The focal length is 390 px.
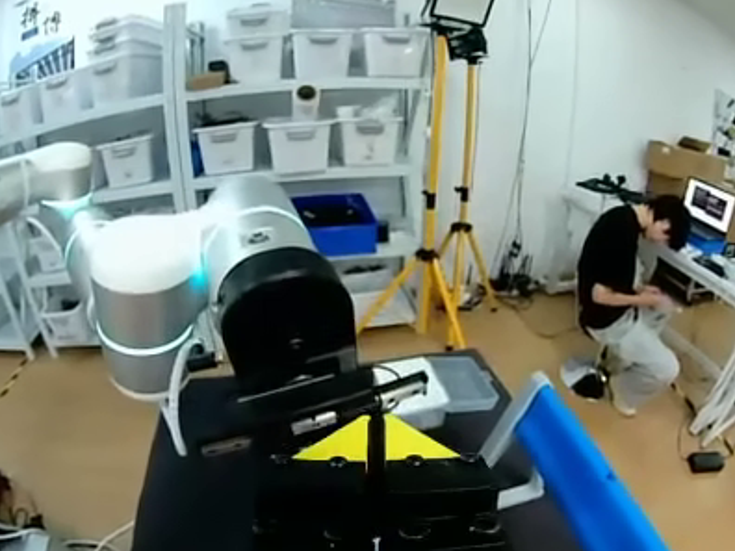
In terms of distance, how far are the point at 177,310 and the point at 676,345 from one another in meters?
2.485

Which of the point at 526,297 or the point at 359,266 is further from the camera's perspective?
the point at 526,297

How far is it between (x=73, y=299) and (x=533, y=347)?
2.875 metres

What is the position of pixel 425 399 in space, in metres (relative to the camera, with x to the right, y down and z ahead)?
(0.098, 0.211, 0.637)

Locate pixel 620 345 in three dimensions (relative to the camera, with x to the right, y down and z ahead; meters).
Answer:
(1.108, 0.309, 1.440)

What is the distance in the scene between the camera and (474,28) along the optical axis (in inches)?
60.39

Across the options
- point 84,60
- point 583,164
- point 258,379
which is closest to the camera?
point 258,379

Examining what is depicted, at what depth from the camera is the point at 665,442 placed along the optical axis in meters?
1.327

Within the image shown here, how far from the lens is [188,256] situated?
308mm

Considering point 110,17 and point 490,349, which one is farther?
point 490,349

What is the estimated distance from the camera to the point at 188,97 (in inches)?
58.33

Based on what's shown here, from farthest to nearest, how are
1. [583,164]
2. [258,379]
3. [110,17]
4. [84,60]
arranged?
[583,164], [84,60], [110,17], [258,379]

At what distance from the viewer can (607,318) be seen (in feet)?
4.882

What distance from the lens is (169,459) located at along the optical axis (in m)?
0.568

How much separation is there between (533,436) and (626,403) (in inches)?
64.93

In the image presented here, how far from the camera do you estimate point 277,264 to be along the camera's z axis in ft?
0.579

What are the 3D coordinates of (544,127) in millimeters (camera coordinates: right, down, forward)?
(1204, -1019, 2349)

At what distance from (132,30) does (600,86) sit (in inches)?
116.76

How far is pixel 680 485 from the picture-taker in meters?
1.094

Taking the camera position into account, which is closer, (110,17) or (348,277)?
(110,17)

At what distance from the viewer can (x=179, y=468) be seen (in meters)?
0.555

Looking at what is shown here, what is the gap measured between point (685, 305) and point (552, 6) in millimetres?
2493

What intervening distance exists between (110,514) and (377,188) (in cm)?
224.2
